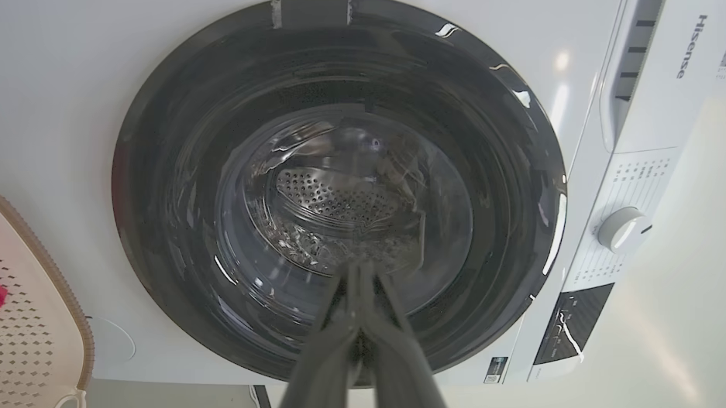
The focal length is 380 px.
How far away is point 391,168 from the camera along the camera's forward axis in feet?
1.38

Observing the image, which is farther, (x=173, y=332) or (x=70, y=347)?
(x=173, y=332)

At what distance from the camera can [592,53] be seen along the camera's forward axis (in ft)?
1.07

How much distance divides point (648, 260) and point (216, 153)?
570 mm

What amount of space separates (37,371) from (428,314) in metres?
0.48

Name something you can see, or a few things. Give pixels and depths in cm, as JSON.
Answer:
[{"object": "basket", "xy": [17, 351], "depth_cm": 43.5}]

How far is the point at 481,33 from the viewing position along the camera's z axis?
1.050ft

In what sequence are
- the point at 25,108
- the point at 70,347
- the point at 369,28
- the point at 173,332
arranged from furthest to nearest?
1. the point at 173,332
2. the point at 70,347
3. the point at 25,108
4. the point at 369,28

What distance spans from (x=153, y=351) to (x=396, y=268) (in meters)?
0.39

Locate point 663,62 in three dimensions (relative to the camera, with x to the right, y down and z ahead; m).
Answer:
(0.269, -0.128, 0.331)

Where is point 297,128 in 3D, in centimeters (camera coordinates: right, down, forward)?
(-6.7, -7.7, 38.3)

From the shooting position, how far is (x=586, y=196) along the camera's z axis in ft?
1.32

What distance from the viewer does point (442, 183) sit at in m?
0.41

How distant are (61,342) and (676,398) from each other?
3.419 feet

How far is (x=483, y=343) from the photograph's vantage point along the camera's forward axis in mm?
463

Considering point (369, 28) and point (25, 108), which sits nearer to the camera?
point (369, 28)

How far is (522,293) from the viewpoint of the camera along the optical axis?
1.387ft

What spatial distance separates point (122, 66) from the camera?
341 mm
